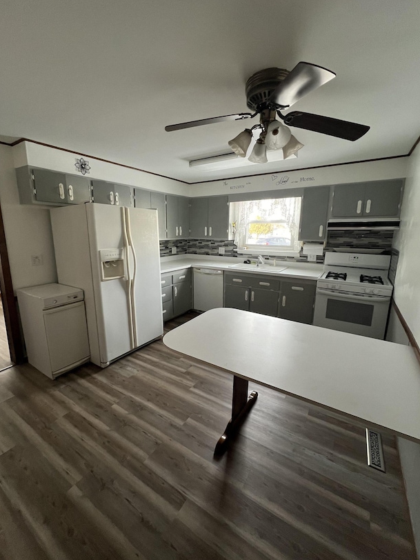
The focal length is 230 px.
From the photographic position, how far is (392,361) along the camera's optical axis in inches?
48.5

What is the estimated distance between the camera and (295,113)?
1.22m

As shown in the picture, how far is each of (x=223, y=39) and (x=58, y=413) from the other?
109 inches

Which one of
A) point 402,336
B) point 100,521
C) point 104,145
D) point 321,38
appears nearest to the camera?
point 321,38

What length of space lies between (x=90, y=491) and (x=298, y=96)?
2421mm

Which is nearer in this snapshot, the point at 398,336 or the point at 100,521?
the point at 100,521

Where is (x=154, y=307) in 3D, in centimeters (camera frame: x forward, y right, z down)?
(308, -74, 37)

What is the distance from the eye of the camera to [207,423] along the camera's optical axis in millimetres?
1850

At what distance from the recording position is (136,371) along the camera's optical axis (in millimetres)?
2527

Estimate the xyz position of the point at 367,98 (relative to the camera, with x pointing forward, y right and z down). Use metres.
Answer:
(1.50, 1.04, -1.20)

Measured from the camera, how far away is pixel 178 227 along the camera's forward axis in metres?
4.18

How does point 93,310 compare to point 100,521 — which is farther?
point 93,310

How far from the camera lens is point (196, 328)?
155cm

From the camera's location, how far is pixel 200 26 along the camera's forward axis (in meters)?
0.97

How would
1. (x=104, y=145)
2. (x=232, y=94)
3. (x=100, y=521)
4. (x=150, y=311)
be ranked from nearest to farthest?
(x=100, y=521), (x=232, y=94), (x=104, y=145), (x=150, y=311)

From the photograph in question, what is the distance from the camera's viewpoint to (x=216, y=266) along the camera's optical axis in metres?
3.79

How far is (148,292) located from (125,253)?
0.63 m

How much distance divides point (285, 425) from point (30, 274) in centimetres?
305

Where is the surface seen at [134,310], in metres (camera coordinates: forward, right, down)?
(2.77, -0.91, 0.36)

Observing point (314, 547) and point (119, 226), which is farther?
point (119, 226)

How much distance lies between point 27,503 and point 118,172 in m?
3.23

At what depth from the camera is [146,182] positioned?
3456mm

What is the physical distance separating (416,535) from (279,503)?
0.63 meters
